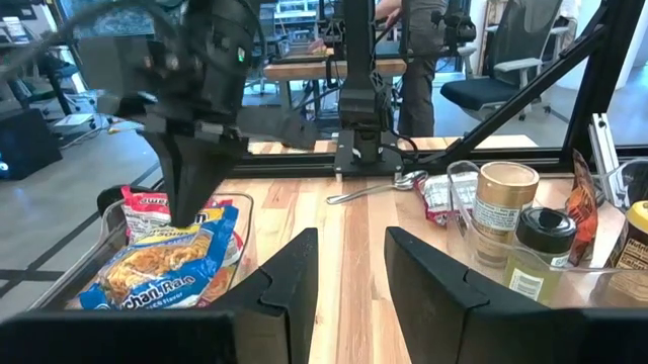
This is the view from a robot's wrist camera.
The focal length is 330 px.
Question: Which direction, right or left from the camera's perspective, does the packet located at <156, 276> travel if someone pushes it directly toward the lid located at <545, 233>?
Answer: right

Question: When shrinking the frame from the right edge only, which survives the crop longest, the packet located at <156, 276> or the lid?
Answer: the packet

